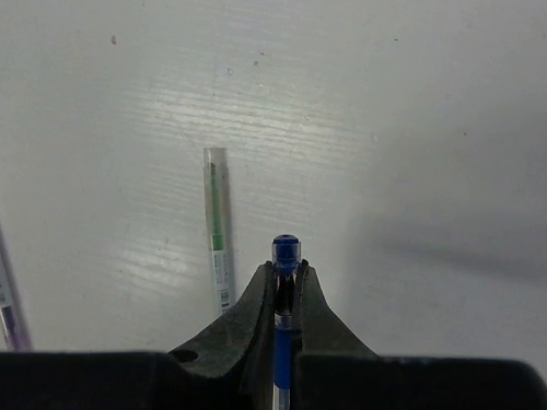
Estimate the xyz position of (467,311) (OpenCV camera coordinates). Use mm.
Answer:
(93, 51, 199)

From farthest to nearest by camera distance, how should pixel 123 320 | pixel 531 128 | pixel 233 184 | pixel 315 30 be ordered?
1. pixel 123 320
2. pixel 233 184
3. pixel 315 30
4. pixel 531 128

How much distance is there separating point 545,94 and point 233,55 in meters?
0.14

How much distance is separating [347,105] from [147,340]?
0.17 meters

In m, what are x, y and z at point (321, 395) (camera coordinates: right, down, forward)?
(0.004, 0.014, 0.031)

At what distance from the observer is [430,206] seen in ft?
0.65

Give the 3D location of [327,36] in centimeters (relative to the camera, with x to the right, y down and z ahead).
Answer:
(2.5, -7.8, 20.1)

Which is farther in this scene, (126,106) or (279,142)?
(126,106)

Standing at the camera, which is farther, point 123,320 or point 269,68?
point 123,320

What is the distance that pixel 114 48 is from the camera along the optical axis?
0.765ft

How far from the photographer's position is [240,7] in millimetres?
211

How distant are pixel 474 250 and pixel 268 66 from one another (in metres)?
0.13

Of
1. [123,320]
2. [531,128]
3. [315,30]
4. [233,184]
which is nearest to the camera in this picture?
[531,128]

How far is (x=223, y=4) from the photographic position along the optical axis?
213 mm

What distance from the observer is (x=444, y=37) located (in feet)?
0.61

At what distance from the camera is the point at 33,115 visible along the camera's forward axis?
0.832 feet

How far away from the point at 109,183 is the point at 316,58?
0.432 ft

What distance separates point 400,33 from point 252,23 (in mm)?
71

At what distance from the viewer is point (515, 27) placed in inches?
7.01

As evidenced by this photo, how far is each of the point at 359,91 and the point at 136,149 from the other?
0.12 meters

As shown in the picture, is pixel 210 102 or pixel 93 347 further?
pixel 93 347

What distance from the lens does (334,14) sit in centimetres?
19.9

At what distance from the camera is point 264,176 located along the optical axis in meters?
0.22
